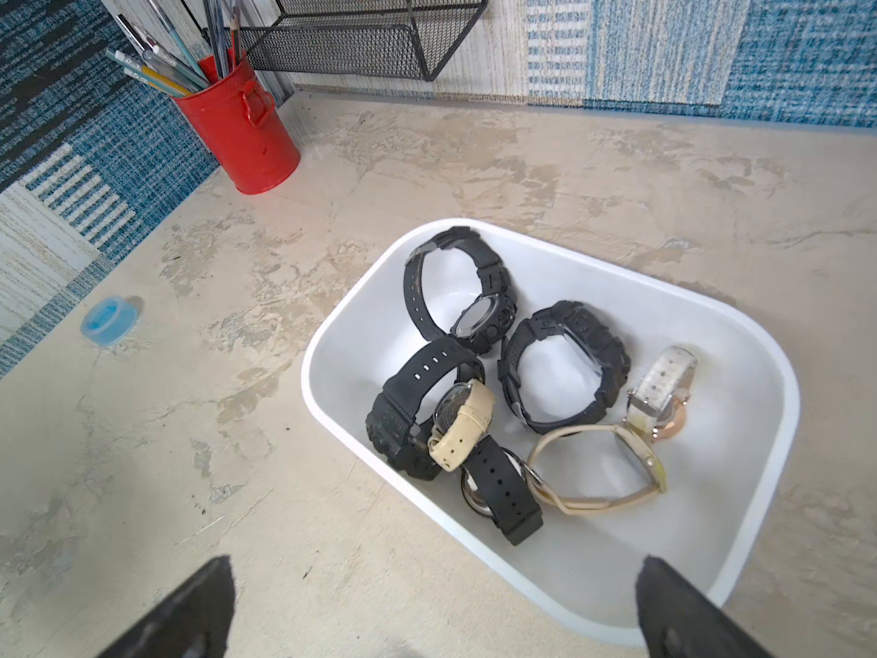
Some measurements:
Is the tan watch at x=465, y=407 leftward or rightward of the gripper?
Right, I think.
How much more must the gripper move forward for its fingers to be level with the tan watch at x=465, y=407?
The tan watch at x=465, y=407: 12.9cm.
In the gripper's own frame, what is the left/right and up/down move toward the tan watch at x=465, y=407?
It's 1.4cm to the right and 3.8cm down in the gripper's frame.
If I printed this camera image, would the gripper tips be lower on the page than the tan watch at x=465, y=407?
Yes.
